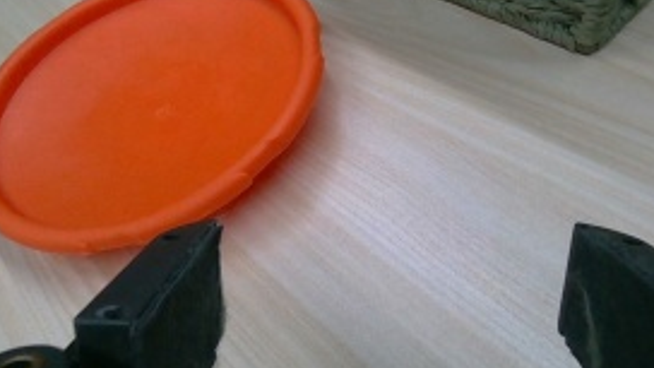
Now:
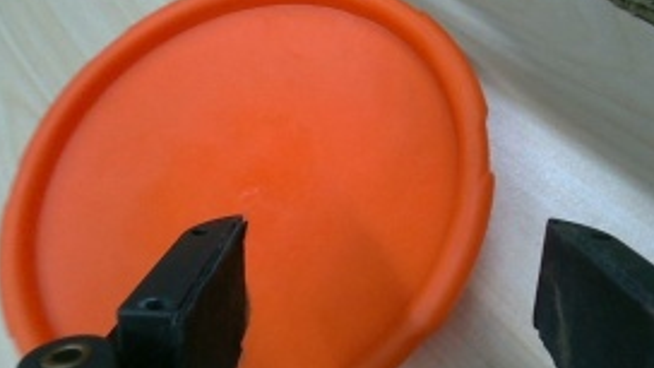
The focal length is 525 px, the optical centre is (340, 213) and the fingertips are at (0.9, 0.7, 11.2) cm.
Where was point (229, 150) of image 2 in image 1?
[146, 85]
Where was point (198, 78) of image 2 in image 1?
[116, 43]
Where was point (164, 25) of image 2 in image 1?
[87, 8]
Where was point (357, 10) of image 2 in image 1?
out of view
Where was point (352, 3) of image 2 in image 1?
out of view
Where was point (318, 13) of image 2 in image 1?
out of view
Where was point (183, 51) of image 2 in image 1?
[103, 27]
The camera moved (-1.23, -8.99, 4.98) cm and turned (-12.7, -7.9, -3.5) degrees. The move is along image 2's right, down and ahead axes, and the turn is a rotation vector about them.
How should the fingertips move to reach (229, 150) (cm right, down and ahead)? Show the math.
In image 1: (146, 85)
Lens distortion: small
Corrected for the turn = (146, 85) rotated by (12.7, 7.9, 3.5) degrees = (224, -50)
Parallax in y = -50 - 150 = -200 px
Pixels from centre = -50 - 213 = -263 px
Depth = (focal length * move down - pixels from centre * move ahead) / parallax = (525 * (-8.99) - (-263) * 4.98) / (-200) = (-4719.75 - (-1309.74)) / (-200) = -3410.01 / (-200) = 17.1 cm
Right of the camera = (x - centre x) * depth / focal length = (229 - 340) * 17.1 / 525 = -3.6 cm
Down from the camera = (y - centre y) * depth / focal length = (150 - 213) * 17.1 / 525 = -2.1 cm
Offset = (right, down, depth) - fingertips = (-3.6, -2.1, 17.1) - (0.9, 0.7, 11.2) = (-4.5, -2.8, 5.9) cm
If I closed now, would that point be between the fingertips? no
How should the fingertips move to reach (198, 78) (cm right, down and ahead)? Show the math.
In image 1: (116, 43)
Lens distortion: small
Corrected for the turn = (116, 43) rotated by (12.7, 7.9, 3.5) degrees = (194, -98)
Parallax in y = -98 - 78 = -176 px
Pixels from centre = -98 - 213 = -311 px
Depth = (focal length * move down - pixels from centre * move ahead) / parallax = (525 * (-8.99) - (-311) * 4.98) / (-176) = (-4719.75 - (-1548.78)) / (-176) = -3170.97 / (-176) = 18.0 cm
Right of the camera = (x - centre x) * depth / focal length = (198 - 340) * 18.0 / 525 = -4.9 cm
Down from the camera = (y - centre y) * depth / focal length = (78 - 213) * 18.0 / 525 = -4.6 cm
Offset = (right, down, depth) - fingertips = (-4.9, -4.6, 18.0) - (0.9, 0.7, 11.2) = (-5.8, -5.3, 6.8) cm
If I closed now, would that point be between the fingertips? no
